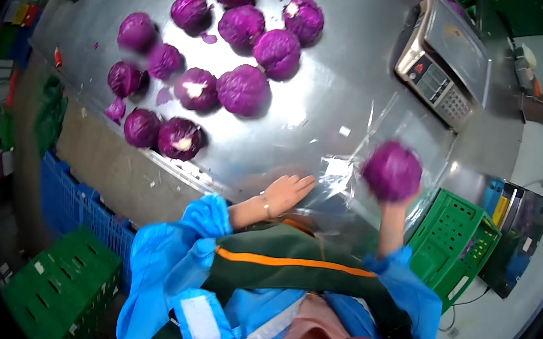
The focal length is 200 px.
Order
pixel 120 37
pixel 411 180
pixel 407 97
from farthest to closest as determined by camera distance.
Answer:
pixel 407 97, pixel 120 37, pixel 411 180

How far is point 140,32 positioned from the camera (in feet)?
1.122

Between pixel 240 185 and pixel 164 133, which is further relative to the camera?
pixel 240 185

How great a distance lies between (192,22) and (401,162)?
53.1 cm

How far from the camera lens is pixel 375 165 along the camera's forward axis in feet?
0.928

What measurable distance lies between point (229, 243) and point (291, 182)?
22.1 cm

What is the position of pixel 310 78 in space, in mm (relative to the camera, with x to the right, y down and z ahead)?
(97, -229, 466)

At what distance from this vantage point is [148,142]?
42.8 cm

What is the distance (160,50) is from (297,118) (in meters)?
0.385

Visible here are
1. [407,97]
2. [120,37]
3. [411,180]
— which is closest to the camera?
[411,180]

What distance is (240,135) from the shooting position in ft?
1.658

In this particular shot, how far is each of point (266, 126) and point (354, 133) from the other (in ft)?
0.752

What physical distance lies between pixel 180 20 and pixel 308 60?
0.342 m

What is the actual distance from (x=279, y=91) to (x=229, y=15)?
22.5 cm

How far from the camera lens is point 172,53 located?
38.3cm

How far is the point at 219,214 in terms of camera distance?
35.1cm

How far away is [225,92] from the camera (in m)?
0.372

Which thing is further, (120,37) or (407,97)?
(407,97)

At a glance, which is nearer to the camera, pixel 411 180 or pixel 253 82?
pixel 411 180

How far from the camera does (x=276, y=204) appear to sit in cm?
42.6

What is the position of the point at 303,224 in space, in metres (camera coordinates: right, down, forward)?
(0.087, 0.151, 0.537)

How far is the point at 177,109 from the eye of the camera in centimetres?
47.7

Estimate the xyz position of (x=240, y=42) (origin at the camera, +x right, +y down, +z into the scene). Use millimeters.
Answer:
(-70, -271, 370)
